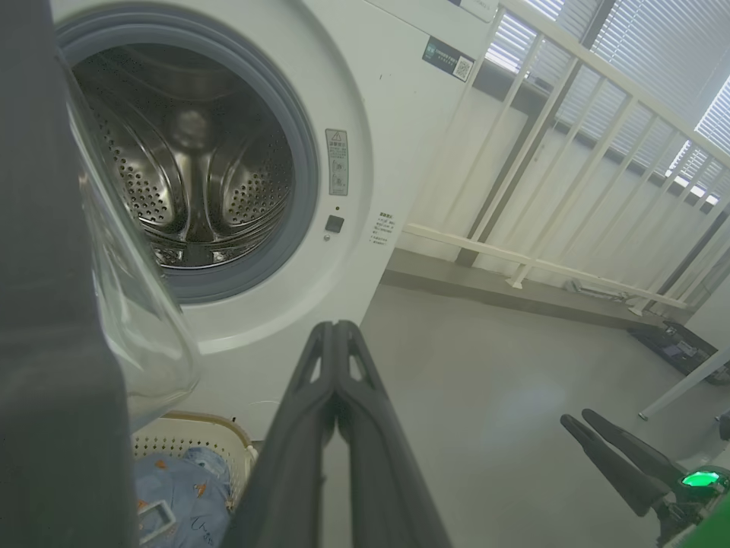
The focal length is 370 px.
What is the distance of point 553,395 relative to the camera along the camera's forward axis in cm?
127.3

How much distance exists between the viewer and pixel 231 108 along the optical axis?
0.391 meters

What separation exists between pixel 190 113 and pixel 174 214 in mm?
129

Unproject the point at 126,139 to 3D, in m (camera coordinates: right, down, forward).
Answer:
(-0.260, -0.147, 0.394)

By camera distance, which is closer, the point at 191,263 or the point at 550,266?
the point at 191,263

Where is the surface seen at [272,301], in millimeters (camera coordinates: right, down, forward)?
(-128, 39, 522)

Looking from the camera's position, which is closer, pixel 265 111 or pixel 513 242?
pixel 265 111

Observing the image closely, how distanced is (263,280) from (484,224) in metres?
1.401

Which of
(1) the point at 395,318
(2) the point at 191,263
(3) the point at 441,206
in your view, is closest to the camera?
(2) the point at 191,263

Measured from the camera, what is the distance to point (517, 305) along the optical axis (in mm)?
1833

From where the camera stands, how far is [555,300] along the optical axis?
1.990m

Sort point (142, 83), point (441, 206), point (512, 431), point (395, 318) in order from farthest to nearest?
point (441, 206) > point (395, 318) > point (512, 431) > point (142, 83)

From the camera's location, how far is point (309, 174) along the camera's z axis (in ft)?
1.452

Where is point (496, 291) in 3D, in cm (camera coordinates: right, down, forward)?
(60.0, 8.3, 176.0)

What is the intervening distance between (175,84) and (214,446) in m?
0.470

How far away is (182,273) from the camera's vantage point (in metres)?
0.488

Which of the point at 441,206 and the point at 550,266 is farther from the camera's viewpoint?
the point at 550,266

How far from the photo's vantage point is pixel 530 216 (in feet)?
6.004

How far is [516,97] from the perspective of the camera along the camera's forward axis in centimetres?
147.3

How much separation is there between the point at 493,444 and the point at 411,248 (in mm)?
949

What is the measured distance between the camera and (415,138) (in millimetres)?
452

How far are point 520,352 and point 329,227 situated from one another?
3.999 feet

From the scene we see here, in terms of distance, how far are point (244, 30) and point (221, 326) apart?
0.358 metres
